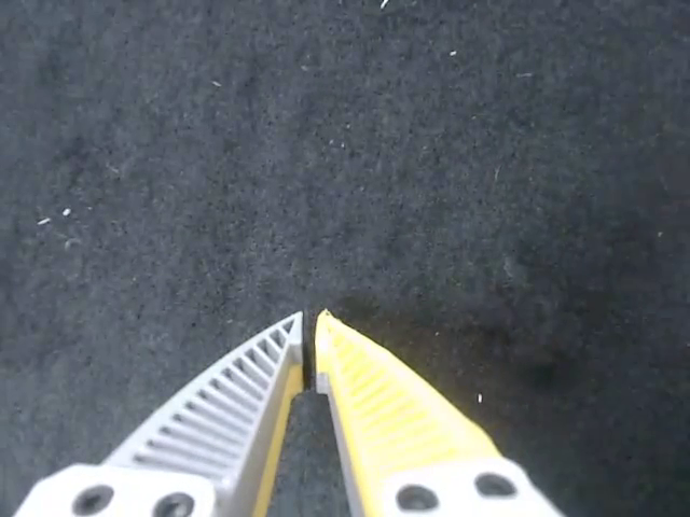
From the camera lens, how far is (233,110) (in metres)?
0.15

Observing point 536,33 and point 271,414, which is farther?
point 536,33

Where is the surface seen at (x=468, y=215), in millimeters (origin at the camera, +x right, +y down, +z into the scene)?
(35, -12, 138)

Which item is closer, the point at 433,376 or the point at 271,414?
the point at 271,414

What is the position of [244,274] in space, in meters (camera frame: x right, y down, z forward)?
(-0.030, 0.005, 0.143)

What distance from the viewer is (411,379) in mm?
100

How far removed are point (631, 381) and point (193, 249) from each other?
0.419 feet

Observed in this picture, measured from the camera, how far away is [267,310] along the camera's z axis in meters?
0.14

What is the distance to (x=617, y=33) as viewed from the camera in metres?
0.14

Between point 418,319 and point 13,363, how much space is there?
4.78 inches

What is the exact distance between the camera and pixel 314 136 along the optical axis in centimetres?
14.5

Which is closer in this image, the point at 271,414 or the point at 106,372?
the point at 271,414

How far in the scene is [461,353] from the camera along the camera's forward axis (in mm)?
136

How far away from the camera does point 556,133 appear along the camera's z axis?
0.14 metres

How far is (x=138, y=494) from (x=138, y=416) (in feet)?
0.26

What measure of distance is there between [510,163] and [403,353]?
62 millimetres

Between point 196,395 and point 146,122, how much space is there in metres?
0.09

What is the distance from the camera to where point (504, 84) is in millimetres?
141

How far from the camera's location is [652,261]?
0.13 m

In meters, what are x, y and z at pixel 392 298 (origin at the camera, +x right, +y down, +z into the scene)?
(0.014, 0.012, 0.138)

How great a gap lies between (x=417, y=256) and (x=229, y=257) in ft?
0.18
